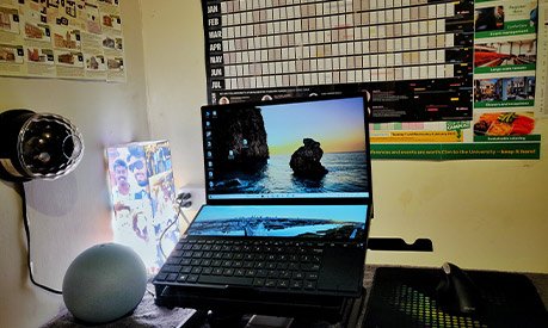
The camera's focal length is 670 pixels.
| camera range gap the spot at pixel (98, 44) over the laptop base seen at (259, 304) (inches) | 17 |
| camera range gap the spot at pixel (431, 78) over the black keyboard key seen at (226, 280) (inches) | 16 |
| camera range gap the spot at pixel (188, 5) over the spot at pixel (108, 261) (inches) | 19 |
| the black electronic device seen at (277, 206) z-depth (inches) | 45 |
